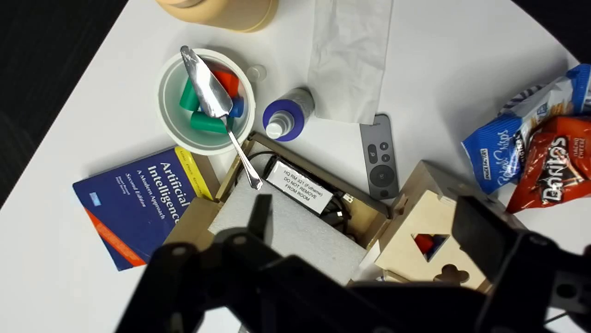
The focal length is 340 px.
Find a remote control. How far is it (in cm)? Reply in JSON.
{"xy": [380, 157], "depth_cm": 53.5}
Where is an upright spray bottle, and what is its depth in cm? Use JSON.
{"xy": [292, 114], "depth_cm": 39.7}
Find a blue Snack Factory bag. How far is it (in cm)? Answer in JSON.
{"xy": [501, 150], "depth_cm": 42.5}
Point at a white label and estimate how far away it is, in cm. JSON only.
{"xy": [299, 187], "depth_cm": 53.7}
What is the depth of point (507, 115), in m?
0.409
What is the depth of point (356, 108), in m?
0.518
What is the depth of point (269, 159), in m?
0.552
